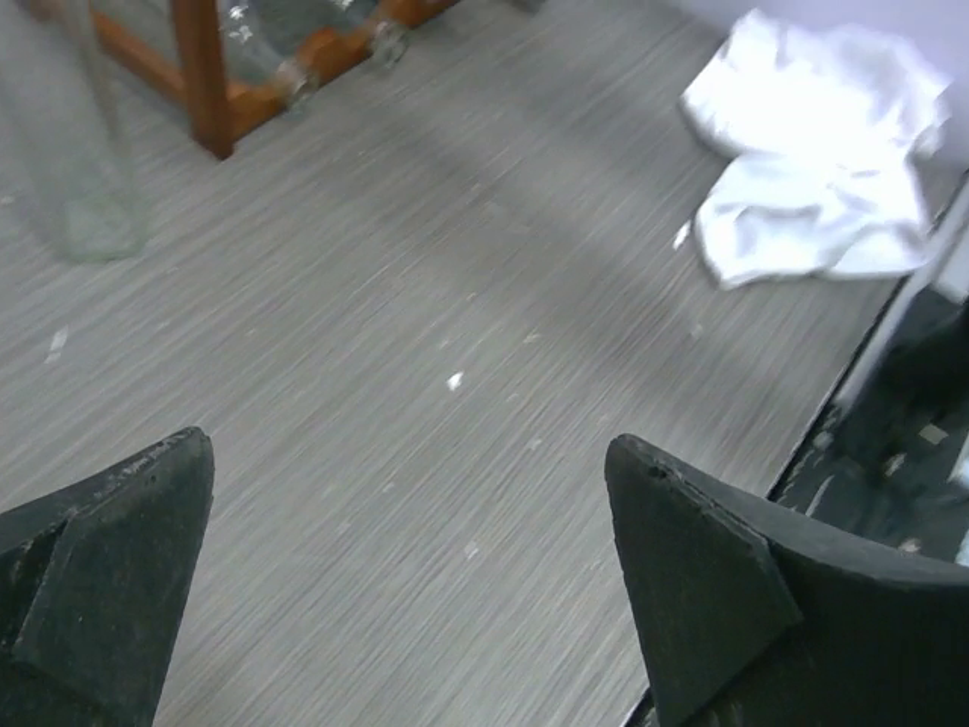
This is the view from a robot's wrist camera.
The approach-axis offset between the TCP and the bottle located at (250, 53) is sixteen inches.
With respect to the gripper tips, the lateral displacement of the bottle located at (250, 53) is five inches to the left.
